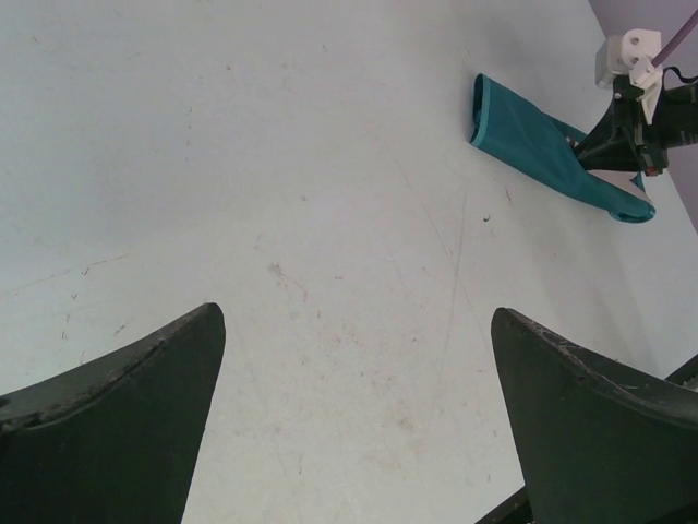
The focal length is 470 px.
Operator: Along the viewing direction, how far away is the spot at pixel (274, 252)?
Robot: Its depth is about 15.6in.
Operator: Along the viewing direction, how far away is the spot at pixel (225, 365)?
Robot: Its depth is about 14.1in.
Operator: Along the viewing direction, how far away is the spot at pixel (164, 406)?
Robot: Its depth is about 4.2in.
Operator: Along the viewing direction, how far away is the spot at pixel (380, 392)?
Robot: Its depth is about 15.8in.
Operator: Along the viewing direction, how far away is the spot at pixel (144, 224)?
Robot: Its depth is about 14.2in.
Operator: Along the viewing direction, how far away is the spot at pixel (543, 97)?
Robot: Its depth is about 23.2in.
